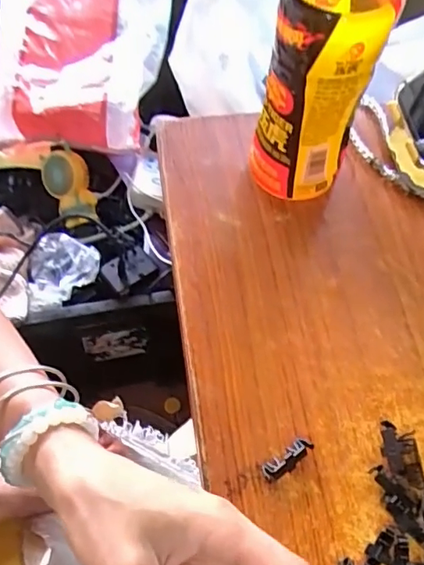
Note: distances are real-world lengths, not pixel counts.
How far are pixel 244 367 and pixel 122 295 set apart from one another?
15.16 inches

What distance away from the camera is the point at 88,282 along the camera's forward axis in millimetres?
718

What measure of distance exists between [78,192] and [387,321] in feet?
1.822

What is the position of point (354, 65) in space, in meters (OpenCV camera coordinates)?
(0.083, -0.126, 0.339)

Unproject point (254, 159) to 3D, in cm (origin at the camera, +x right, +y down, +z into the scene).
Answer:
(3.2, -9.5, 43.7)

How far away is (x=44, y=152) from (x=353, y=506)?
2.294 feet

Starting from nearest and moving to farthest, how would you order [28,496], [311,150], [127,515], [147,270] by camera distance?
1. [127,515]
2. [311,150]
3. [28,496]
4. [147,270]

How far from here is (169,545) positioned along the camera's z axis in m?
0.212

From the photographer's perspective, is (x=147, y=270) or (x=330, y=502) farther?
(x=147, y=270)

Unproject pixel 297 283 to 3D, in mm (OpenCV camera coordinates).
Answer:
(63, 2, 403)

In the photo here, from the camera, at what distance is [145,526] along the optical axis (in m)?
0.210

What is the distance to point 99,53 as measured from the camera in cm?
82.3

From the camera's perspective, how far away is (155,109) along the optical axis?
35.38 inches

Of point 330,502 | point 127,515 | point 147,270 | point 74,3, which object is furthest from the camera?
point 74,3

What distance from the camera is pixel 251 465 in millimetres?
325

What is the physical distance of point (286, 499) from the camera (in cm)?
31.7

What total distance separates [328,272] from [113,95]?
0.497 metres

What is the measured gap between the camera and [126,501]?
0.217m

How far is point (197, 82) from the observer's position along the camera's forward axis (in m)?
0.545

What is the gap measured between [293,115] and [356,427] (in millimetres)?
210

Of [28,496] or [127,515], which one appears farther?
[28,496]

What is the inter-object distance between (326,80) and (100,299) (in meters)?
0.469

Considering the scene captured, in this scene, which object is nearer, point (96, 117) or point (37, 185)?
point (96, 117)
